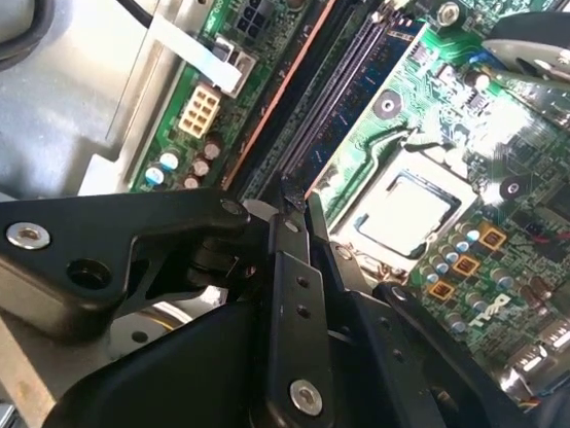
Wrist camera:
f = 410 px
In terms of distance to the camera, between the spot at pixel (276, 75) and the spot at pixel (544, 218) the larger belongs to the spot at pixel (544, 218).
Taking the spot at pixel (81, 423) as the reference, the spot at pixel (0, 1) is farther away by 5 inches.
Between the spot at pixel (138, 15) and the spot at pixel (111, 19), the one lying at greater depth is the spot at pixel (111, 19).
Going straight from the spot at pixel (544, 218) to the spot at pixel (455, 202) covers 2 inches.
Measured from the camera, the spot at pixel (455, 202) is 8 inches away.
